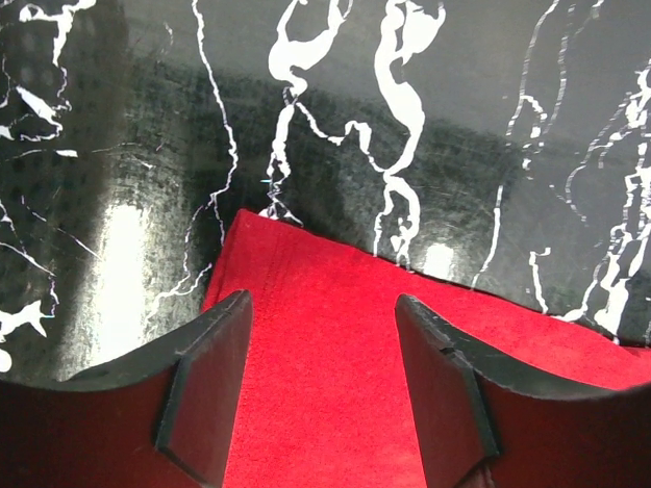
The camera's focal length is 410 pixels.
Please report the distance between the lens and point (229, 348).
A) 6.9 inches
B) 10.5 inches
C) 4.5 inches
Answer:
C
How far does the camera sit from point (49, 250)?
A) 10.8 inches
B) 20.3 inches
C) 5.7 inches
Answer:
C
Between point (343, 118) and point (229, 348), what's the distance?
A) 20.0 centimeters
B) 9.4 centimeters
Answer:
B
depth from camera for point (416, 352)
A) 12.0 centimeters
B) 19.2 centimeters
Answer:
A
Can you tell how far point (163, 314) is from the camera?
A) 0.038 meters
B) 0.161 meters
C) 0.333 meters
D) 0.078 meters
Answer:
B
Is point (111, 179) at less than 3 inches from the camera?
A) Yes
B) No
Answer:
B
